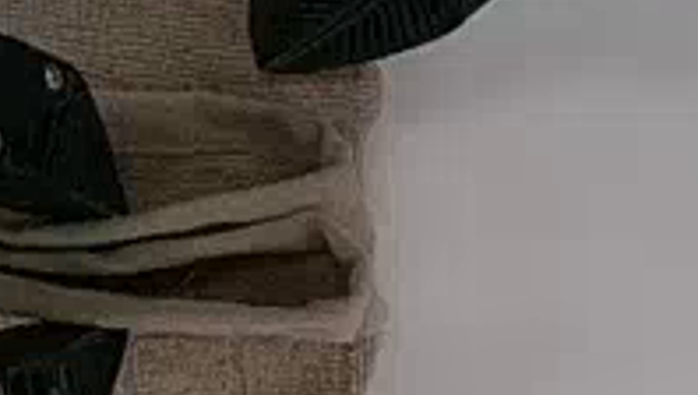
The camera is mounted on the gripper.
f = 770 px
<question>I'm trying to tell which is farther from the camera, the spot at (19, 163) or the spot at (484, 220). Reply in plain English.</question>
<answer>It's the spot at (484, 220).</answer>
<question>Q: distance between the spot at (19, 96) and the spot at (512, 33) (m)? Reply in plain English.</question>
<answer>That's roughly 0.178 meters.</answer>
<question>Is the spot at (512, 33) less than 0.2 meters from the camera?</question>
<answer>no</answer>
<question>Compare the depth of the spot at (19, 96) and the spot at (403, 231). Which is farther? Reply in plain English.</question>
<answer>The spot at (403, 231) is deeper.</answer>
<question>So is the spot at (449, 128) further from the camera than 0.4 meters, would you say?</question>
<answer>no</answer>
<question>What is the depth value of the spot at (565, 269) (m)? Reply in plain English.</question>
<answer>Somewhere near 0.303 meters.</answer>
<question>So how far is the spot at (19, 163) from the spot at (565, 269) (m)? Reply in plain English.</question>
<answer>roughly 0.213 meters</answer>
